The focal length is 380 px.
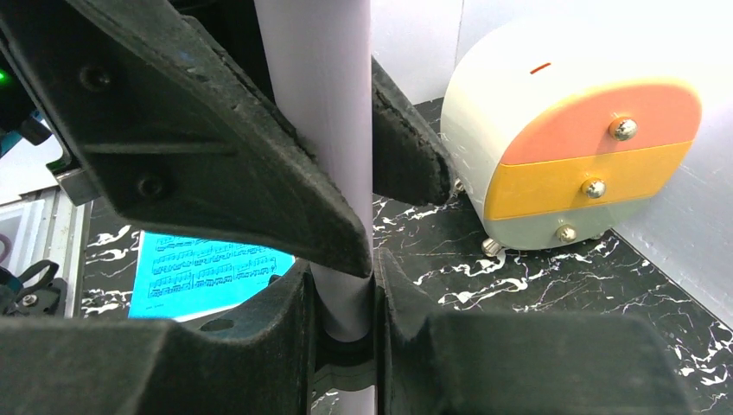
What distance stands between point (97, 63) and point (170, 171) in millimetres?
28

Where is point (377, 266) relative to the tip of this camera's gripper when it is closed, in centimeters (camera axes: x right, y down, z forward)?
(1.1, 0.0, -3.3)

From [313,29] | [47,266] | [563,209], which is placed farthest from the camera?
[47,266]

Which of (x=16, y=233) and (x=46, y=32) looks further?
(x=16, y=233)

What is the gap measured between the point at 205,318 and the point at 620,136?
0.494 m

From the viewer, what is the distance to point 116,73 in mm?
84

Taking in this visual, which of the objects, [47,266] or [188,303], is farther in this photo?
[47,266]

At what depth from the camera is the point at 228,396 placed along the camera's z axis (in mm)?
54

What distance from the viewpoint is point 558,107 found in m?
0.336

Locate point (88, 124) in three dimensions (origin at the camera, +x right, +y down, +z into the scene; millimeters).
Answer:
(-65, -20, 87)

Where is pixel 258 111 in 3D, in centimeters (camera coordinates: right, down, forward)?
(-2.1, -1.9, 7.0)

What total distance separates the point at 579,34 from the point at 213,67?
43.7 cm

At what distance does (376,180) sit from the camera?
0.096m

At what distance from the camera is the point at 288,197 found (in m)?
0.074

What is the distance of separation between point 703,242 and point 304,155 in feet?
1.856

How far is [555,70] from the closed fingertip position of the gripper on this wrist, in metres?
0.320

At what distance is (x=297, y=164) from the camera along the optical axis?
2.74 inches

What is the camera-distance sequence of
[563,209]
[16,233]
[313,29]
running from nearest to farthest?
[313,29] < [563,209] < [16,233]

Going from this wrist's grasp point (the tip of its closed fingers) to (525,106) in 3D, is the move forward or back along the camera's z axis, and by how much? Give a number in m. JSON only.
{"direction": "forward", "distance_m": 0.207}

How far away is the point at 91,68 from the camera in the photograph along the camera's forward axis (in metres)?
0.081

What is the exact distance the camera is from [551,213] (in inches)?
17.06

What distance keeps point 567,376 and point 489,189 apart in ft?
1.273

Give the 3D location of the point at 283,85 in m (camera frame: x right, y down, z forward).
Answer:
(-0.015, -0.023, 0.067)

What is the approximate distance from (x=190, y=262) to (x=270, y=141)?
1.658 ft

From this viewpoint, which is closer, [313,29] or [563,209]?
[313,29]

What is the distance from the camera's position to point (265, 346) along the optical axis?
0.065 meters

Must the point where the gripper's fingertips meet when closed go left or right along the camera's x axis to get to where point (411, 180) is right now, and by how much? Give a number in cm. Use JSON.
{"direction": "right", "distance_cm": 1.8}
